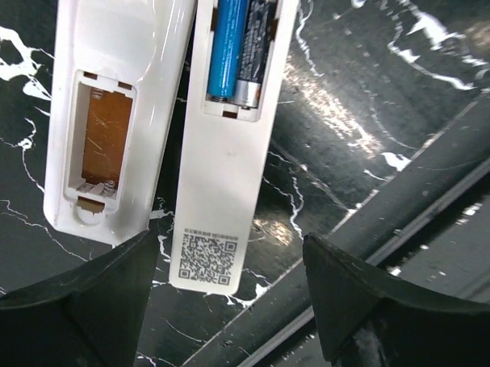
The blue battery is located 8.7 centimetres from the end effector's fingertips.
